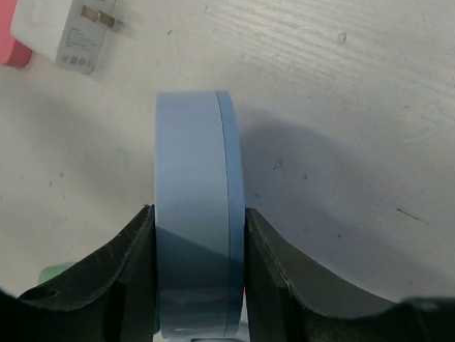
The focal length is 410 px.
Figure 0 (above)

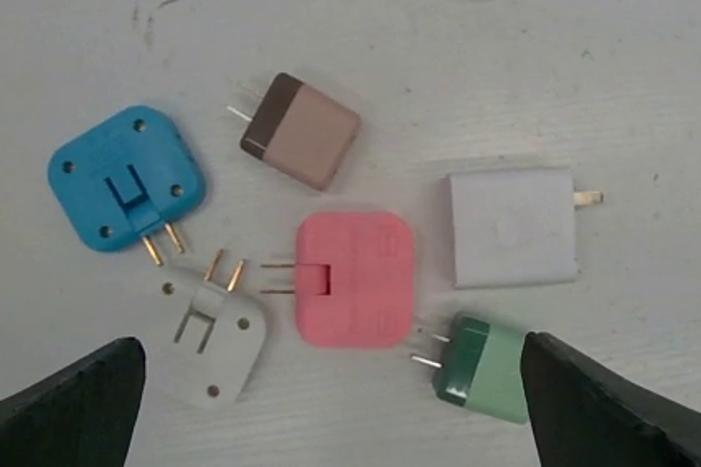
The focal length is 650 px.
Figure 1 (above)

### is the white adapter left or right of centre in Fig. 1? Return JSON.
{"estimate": "right"}

